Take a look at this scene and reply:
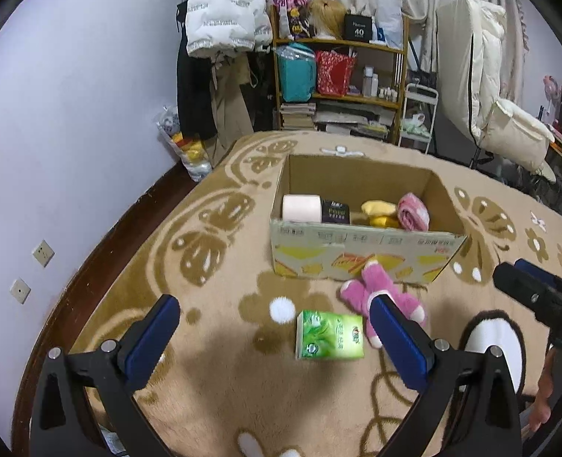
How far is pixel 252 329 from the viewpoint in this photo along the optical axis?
258mm

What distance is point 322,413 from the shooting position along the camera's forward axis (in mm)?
184

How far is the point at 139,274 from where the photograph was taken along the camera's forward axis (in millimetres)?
325

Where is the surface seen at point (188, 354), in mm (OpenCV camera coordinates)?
(-112, 153, 229)

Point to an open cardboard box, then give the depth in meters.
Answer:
[362, 256], 0.257 meters

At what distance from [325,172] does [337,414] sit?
0.334 metres

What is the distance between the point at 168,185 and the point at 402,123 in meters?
1.414

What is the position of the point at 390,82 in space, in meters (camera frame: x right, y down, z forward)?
(0.680, -0.895, 1.071)

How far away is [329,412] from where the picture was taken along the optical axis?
0.606 feet

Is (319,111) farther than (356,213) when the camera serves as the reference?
Yes

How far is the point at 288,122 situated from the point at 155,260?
1.103m

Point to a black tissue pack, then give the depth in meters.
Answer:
[335, 210], 0.364 meters

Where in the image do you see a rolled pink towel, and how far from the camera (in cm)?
[413, 215], 23.1 cm

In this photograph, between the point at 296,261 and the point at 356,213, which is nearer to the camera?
the point at 296,261

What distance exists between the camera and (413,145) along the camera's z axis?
1.177 meters

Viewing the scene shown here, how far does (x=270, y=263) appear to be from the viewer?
1.080 ft

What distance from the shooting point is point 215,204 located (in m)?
0.441

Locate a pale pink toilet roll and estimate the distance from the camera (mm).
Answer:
[301,207], 296 mm

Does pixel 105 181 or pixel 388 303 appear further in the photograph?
pixel 105 181

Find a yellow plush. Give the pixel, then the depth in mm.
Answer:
(379, 210), 308 mm

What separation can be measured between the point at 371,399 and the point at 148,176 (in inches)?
52.85

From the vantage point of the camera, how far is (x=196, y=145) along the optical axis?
1.129m
